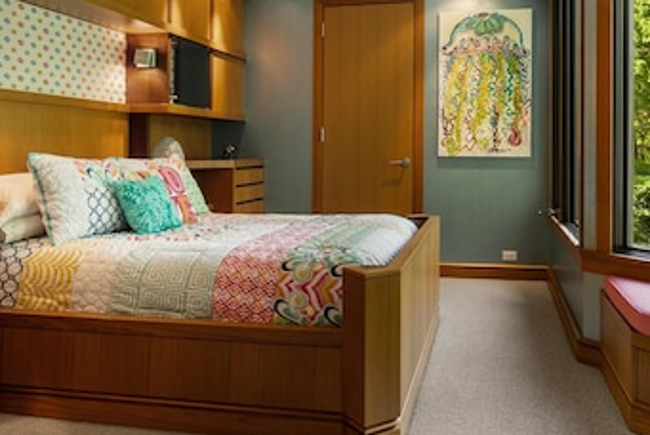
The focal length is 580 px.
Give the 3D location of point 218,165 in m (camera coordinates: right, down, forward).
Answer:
(-0.81, -0.42, 4.50)

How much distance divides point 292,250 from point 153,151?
2.31 m

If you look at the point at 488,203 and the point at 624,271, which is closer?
the point at 624,271

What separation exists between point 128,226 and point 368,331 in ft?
4.84

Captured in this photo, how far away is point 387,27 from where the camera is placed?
4823 mm

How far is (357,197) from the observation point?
5.07m

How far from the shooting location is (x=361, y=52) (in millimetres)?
4909

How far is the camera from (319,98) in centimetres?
506

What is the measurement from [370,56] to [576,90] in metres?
2.16

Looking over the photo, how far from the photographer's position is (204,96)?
4492 millimetres

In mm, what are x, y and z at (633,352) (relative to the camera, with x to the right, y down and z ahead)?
(1180, 505, 2174)

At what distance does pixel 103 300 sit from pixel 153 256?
24 centimetres

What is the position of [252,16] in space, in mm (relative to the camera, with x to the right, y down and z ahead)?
(-653, -1850, 5166)

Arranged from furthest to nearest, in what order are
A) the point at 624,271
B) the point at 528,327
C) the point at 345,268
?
the point at 528,327 → the point at 624,271 → the point at 345,268

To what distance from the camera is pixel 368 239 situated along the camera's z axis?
8.27 ft

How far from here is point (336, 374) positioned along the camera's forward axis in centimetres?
213

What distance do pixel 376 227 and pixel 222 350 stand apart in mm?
1002

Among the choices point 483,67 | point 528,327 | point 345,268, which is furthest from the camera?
point 483,67

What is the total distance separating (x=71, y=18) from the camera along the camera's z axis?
346 cm

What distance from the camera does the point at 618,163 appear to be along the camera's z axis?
107 inches

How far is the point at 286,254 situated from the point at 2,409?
1.31 meters

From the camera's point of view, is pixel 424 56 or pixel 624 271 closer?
pixel 624 271

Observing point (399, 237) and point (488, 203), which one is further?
point (488, 203)
